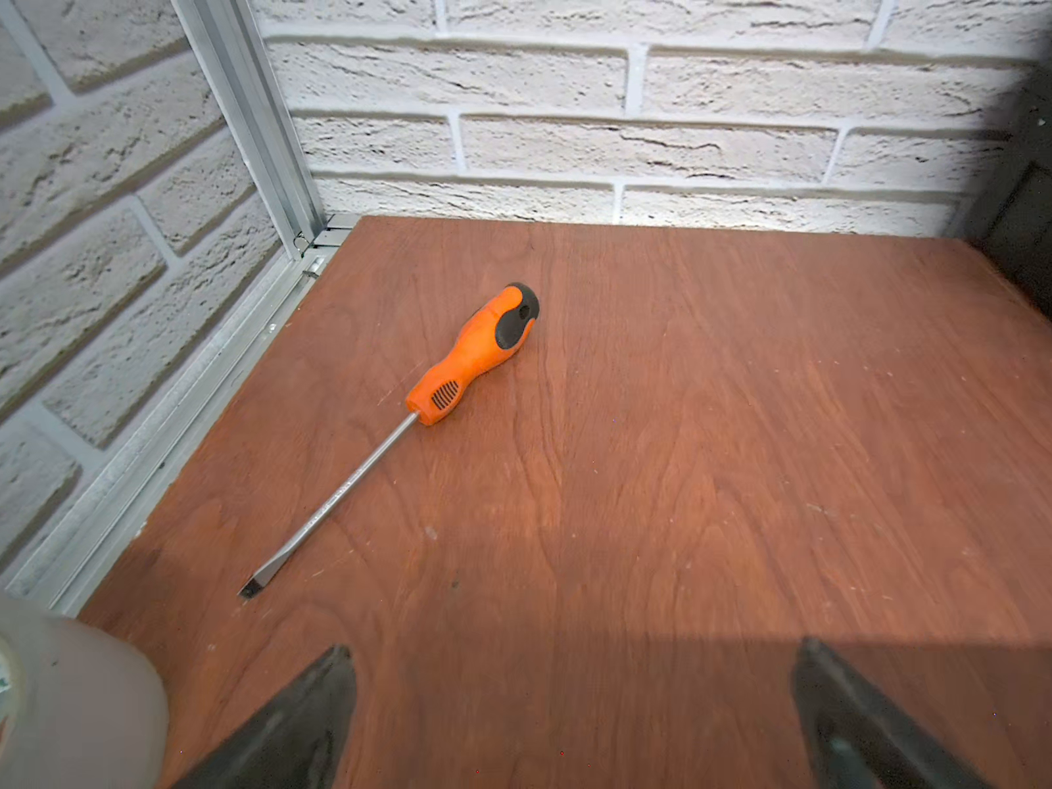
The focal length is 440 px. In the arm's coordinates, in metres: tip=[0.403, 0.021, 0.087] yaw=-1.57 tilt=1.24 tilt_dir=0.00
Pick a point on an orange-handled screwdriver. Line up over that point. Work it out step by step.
Orange-handled screwdriver: at (476, 354)
Spot straight below the gripper: (578, 736)
Offset right in the image ≈ -0.057 m
Offset up in the image ≈ 0.163 m
Image right, in the arm's axes = (cos(yaw), sin(yaw)) = (cos(-1.57), sin(-1.57)) = (0.001, -1.000)
Image up, in the arm's axes = (-sin(yaw), cos(yaw)) = (1.000, 0.001)
Move = offset right × image right + offset up × image up = -0.057 × (0.001, -1.000) + 0.163 × (1.000, 0.001) = (0.163, 0.057) m
Goal = tip + move = (0.403, 0.021) + (0.163, 0.057) = (0.566, 0.078) m
Distance to move = √(0.163² + 0.057²) = 0.173 m
Lined up before moving (within 0.02 m)? 0.173 ≥ 0.02, so no
